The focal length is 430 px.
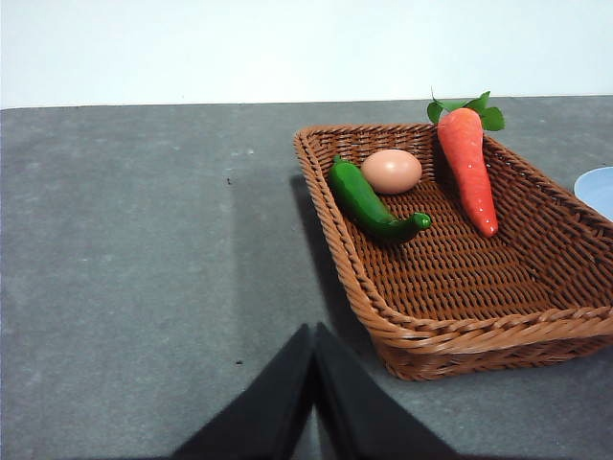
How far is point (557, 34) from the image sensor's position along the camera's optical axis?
0.758m

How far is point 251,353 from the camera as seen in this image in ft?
0.914

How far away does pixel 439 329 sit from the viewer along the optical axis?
20.7cm

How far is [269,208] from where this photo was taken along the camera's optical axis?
434mm

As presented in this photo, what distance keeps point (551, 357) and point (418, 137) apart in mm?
272

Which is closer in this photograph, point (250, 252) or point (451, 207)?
point (250, 252)

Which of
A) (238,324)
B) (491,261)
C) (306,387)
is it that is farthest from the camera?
(491,261)

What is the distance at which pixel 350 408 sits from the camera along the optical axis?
0.256ft

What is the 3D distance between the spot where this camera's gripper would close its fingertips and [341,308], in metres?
0.195

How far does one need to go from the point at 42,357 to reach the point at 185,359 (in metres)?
0.088

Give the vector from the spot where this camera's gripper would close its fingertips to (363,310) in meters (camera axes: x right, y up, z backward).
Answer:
(0.024, -0.011, -0.099)

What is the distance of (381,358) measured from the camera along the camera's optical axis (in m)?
0.270

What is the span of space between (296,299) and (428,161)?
238 millimetres

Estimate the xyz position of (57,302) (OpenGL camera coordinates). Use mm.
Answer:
(-182, -51, -312)

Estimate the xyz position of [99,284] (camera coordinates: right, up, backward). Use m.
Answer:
(-0.162, -0.041, -0.331)

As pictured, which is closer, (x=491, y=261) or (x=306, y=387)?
(x=306, y=387)

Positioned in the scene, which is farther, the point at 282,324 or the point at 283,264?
the point at 283,264

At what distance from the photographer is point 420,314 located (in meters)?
0.296

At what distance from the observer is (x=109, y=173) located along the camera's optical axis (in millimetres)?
489

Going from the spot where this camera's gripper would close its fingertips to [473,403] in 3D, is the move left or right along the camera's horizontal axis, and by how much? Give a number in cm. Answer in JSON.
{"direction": "right", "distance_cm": 9.1}

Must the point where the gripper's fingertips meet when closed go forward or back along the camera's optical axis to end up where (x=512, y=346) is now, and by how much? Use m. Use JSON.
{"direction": "forward", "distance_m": 0.089}

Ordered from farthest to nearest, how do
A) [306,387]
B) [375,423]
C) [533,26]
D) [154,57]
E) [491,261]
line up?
[533,26] → [154,57] → [491,261] → [306,387] → [375,423]

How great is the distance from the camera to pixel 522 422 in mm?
242

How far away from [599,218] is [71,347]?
363 mm

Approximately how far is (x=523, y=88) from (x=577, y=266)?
61.5 centimetres

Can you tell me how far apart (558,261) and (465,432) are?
0.154m

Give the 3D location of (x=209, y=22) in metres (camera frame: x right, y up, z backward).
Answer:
(-0.153, 0.306, -0.644)
